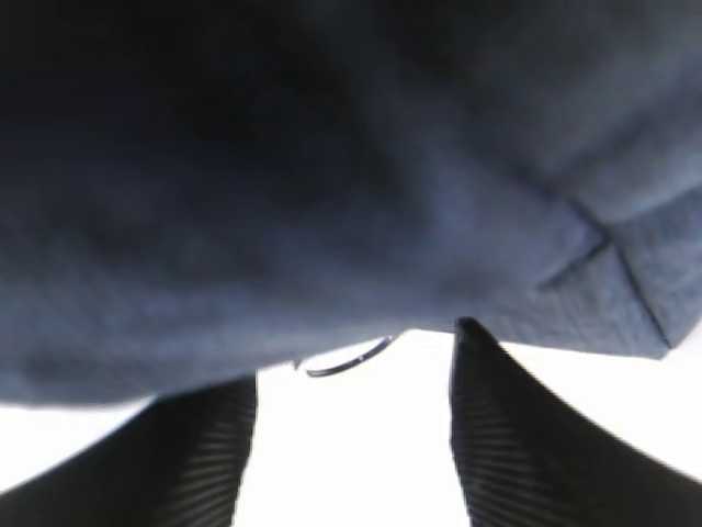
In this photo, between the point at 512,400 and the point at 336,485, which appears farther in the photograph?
the point at 336,485

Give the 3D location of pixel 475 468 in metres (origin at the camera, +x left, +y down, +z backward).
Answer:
(-0.023, 0.042, -0.101)

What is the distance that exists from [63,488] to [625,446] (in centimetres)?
7.2

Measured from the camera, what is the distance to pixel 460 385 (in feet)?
0.356

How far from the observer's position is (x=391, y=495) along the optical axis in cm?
19.1

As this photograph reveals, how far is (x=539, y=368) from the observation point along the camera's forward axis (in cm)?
16.7

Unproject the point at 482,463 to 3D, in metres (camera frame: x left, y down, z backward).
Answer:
(-0.023, 0.039, -0.097)

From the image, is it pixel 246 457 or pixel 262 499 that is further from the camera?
pixel 262 499

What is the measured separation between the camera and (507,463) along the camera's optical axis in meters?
0.082

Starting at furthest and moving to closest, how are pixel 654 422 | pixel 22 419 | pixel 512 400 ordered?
pixel 22 419 > pixel 654 422 > pixel 512 400

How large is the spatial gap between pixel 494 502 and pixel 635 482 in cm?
3.3

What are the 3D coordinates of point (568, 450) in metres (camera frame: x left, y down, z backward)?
(-0.028, 0.027, -0.071)

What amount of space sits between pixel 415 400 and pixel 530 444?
120mm

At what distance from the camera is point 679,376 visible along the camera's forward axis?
0.146 meters

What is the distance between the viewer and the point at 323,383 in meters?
0.212

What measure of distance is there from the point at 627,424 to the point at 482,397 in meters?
0.083

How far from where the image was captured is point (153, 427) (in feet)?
0.259

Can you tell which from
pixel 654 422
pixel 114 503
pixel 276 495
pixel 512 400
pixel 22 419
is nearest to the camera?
pixel 114 503

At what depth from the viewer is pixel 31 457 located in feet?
0.976

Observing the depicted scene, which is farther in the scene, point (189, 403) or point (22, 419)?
point (22, 419)

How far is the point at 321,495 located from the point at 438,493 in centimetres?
4.9

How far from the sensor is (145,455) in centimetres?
7.2
